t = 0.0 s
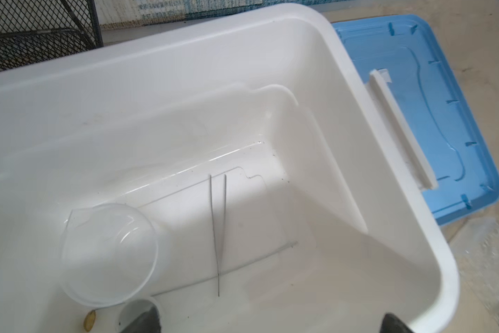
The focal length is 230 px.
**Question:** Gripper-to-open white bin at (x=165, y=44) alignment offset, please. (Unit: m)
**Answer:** left by 0.066 m, then up by 0.100 m

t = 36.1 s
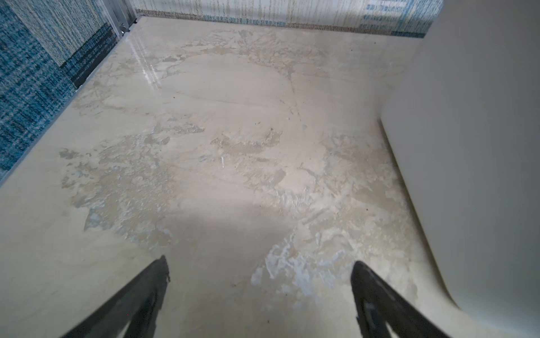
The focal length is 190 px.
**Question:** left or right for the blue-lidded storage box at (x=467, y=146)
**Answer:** right

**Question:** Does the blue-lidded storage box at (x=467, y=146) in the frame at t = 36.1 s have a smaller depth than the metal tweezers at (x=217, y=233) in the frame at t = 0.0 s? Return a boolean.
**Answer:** true

